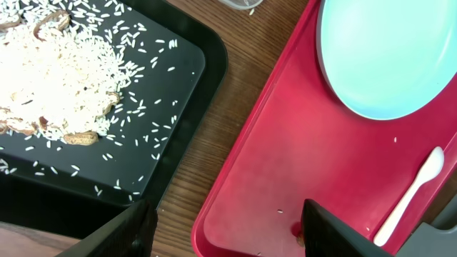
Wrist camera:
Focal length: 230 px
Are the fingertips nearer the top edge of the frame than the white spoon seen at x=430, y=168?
Nope
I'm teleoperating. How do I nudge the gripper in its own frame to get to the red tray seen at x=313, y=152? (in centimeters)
Right 9.5 cm, down 6.5 cm and forward 15.0 cm
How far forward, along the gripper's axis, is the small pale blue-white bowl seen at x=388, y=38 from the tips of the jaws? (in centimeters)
Approx. 18.7 cm
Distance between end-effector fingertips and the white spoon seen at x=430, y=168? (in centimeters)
Approx. 34.4 cm
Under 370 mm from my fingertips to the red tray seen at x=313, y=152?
Yep
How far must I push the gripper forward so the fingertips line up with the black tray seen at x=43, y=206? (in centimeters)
Approx. 6.6 cm
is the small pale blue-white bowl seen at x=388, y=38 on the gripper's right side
Yep
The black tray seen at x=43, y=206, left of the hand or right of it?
Left
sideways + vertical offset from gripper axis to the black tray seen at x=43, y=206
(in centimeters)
Left 14.7 cm and down 6.4 cm
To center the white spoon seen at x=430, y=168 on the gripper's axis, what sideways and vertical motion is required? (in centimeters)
Right 27.1 cm and down 11.0 cm
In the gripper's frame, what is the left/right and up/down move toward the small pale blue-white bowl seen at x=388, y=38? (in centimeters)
Right 16.7 cm and up 5.2 cm
